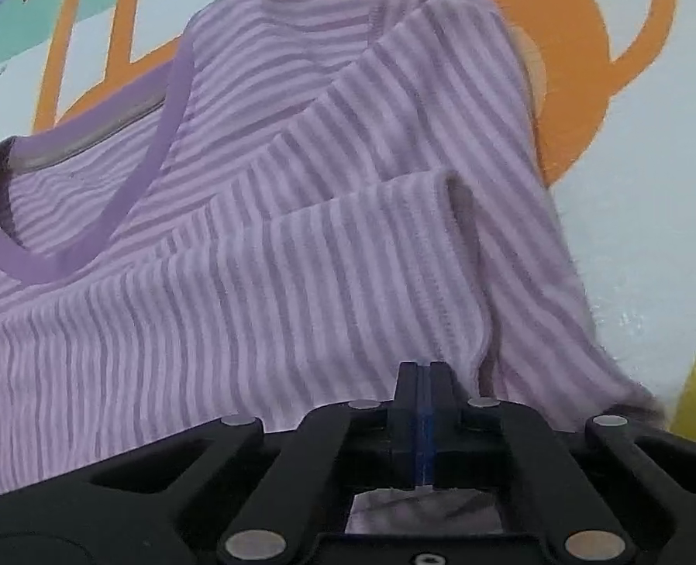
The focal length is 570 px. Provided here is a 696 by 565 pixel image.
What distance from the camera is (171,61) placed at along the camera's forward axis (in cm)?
27.2

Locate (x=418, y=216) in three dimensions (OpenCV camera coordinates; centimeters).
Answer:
(2.2, -2.1, 17.9)

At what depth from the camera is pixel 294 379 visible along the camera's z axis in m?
0.18

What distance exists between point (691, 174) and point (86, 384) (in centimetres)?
24.3

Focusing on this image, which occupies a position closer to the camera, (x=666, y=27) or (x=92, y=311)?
(x=666, y=27)

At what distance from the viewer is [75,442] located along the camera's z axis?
21.7 centimetres

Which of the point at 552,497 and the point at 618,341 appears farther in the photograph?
the point at 618,341

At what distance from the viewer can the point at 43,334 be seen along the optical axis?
0.24 metres

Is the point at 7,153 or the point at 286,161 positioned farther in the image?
the point at 7,153

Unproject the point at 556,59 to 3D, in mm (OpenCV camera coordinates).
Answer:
(77, -83, 196)

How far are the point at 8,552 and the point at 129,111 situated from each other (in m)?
0.27

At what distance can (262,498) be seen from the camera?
0.07 m

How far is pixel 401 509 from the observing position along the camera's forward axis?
15.5 cm

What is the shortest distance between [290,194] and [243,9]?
0.311 feet

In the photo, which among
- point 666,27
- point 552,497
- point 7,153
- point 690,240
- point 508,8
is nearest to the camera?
point 552,497

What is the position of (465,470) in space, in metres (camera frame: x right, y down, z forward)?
(0.018, 0.030, 0.087)

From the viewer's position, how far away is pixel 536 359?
0.482ft

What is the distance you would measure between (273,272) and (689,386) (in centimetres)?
13.7

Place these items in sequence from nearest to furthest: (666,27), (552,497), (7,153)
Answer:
(552,497)
(666,27)
(7,153)

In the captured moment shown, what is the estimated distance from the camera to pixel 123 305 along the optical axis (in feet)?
0.74

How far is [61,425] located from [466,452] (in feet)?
0.66

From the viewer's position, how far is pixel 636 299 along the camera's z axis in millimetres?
160

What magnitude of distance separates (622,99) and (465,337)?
0.340ft
